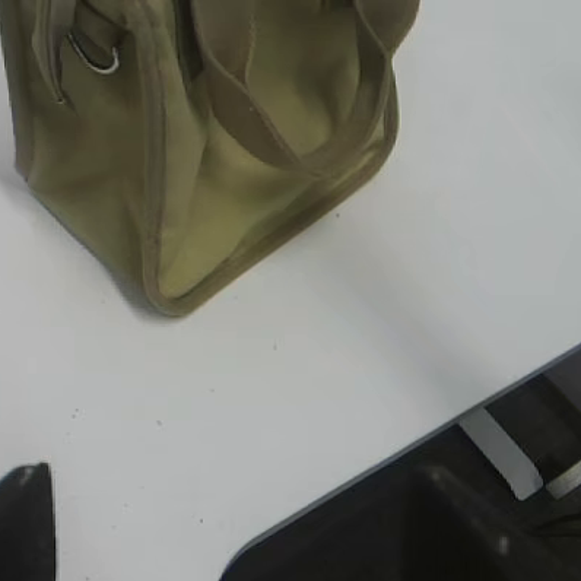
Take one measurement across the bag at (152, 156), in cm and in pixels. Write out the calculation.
Actual span ≈ 23.3 cm
Edge pixels: (18, 156), (386, 156)
Apparent span = 386 − 18 = 368 px
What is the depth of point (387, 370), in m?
0.398
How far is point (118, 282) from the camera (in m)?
0.418
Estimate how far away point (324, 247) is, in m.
0.446
